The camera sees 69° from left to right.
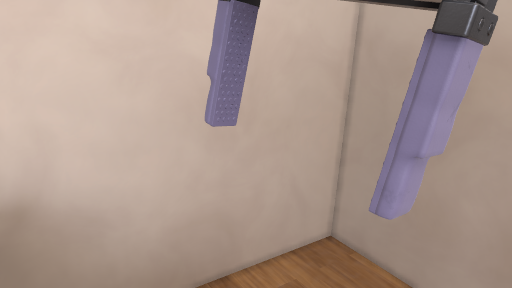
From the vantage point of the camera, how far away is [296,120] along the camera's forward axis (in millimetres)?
1816

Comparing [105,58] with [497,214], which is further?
[497,214]

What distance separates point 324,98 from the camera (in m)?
1.89

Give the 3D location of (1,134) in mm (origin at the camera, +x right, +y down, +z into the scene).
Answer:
(-774, -29, 1125)

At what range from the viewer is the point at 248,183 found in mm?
1749

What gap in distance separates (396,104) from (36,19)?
1.48m

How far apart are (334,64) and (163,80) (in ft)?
2.96

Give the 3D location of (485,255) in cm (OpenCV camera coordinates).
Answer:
(93.7, 45.5, 151.1)

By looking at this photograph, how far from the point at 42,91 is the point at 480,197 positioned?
5.433 feet

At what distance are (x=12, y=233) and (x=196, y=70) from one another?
843mm

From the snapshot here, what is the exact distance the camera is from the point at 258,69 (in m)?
1.60

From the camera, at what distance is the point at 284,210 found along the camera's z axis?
6.377ft

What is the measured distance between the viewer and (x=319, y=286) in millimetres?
1789

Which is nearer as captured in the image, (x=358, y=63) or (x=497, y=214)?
(x=497, y=214)

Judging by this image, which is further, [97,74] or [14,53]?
[97,74]

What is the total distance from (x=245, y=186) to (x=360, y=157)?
662 millimetres

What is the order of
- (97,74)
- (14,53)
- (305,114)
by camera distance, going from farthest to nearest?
(305,114), (97,74), (14,53)

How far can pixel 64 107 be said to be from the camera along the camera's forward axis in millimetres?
1204

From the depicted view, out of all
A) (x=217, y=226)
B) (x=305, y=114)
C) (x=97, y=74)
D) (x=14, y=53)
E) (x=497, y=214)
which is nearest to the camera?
(x=14, y=53)

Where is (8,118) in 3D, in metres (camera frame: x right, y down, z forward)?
(-0.752, -0.077, 1.124)

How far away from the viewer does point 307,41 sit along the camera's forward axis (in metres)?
1.72

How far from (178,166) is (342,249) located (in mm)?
1125

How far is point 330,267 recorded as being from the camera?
1.94m
